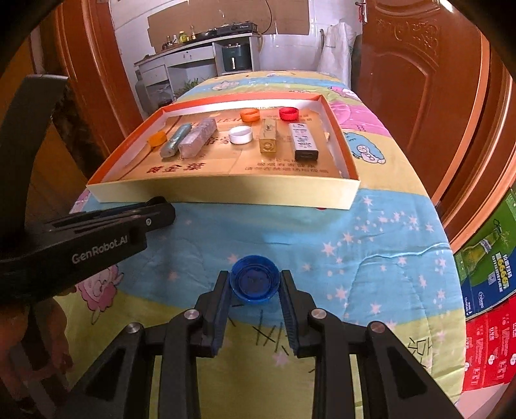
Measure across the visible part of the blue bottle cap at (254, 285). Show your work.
Physical size ≈ 3.0 cm
Opposite edges: (254, 255), (254, 304)
Size in the image = 304 − 255 = 49 px
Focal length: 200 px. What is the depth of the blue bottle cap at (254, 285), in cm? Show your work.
Distance = focal length × physical size ÷ size in the image = 200 × 3.0 ÷ 49 = 12.2 cm
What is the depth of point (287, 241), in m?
0.14
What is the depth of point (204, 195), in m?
0.17
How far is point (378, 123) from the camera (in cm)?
26.2
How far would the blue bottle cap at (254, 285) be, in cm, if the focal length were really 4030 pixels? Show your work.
Distance = focal length × physical size ÷ size in the image = 4030 × 3.0 ÷ 49 = 246.7 cm
